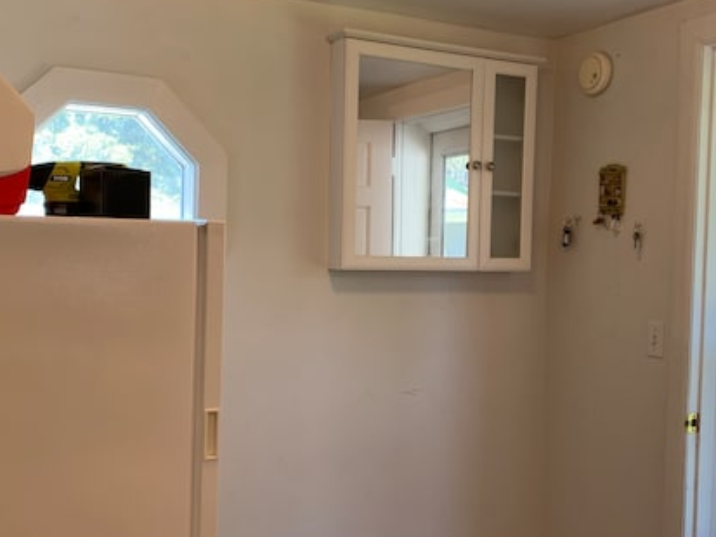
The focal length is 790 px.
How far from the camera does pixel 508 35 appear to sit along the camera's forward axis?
2.82 metres

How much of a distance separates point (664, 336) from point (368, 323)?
0.94 metres

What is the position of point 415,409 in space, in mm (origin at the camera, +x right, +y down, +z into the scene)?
(198, 488, 2723)

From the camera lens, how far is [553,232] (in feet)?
9.55

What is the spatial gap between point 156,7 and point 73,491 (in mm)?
1550

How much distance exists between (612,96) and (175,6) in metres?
1.42

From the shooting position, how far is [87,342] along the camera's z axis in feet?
4.03

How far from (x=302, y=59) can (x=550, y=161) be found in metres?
1.01

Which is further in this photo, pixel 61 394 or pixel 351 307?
pixel 351 307

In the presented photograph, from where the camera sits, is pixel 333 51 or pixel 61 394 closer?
pixel 61 394

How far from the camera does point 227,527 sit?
8.01ft

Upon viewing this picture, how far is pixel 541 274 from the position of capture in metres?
2.94

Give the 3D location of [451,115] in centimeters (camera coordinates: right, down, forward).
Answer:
(31, -51, 261)

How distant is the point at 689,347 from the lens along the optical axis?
2.29 metres

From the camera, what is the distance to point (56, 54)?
7.24ft

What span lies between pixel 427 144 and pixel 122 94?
95 cm

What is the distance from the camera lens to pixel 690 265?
2.28 m

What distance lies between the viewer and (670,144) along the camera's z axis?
94.2 inches

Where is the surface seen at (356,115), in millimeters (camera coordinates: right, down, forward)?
(-4, -477, 2473)

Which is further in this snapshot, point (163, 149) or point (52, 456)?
point (163, 149)

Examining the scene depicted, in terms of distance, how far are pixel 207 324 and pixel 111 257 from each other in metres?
0.19
